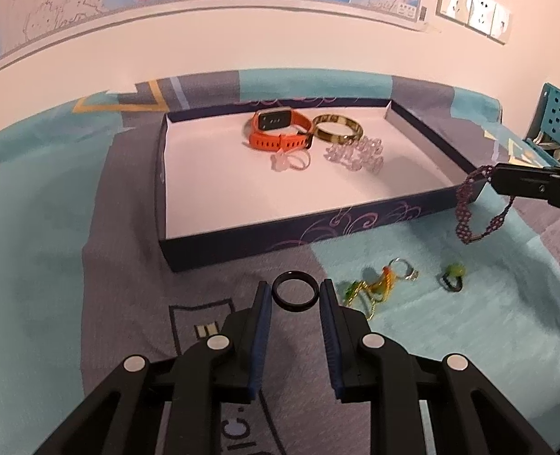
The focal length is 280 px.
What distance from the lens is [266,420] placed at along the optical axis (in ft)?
0.379

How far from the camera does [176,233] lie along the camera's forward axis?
0.191 metres

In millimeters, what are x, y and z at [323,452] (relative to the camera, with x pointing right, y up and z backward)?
(20, -113, -104)

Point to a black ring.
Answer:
(294, 289)

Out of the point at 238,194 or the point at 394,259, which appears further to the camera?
the point at 238,194

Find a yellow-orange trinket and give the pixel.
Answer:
(371, 288)

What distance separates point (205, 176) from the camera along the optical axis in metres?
0.238

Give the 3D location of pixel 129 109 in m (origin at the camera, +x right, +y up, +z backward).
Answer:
(-0.207, 0.157, -0.314)

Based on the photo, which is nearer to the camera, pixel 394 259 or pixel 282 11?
pixel 394 259

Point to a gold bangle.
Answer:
[338, 128]

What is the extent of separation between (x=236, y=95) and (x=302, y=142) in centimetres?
14.9

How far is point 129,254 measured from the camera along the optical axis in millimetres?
178

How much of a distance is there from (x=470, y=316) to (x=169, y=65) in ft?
1.408

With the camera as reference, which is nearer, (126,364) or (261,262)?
(126,364)

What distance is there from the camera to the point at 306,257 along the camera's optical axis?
18.9 centimetres

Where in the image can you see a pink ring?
[291, 162]

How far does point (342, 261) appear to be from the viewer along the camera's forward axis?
188 mm

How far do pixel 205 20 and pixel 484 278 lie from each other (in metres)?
0.419

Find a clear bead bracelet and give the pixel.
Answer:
(357,155)

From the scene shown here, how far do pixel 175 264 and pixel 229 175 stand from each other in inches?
4.11

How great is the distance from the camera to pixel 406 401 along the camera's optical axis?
53 millimetres

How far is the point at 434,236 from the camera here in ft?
0.683

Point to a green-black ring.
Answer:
(453,277)
